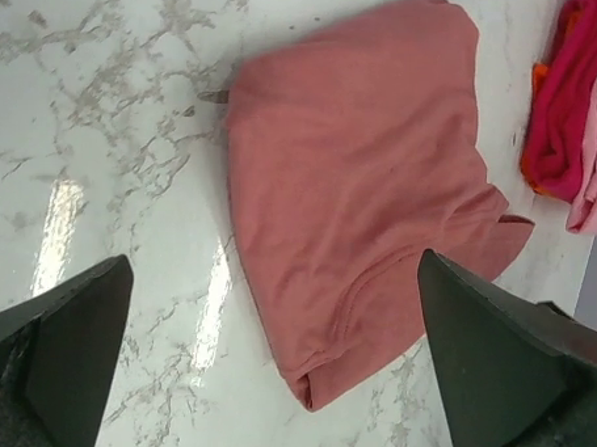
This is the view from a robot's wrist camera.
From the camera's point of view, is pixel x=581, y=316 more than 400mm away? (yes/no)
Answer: Yes
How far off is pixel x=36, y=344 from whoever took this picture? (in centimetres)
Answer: 8.9cm
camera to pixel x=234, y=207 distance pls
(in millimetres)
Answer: 315mm
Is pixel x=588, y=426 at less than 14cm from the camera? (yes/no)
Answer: Yes
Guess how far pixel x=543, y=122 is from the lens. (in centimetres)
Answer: 53.4cm
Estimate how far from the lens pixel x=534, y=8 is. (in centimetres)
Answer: 51.2cm
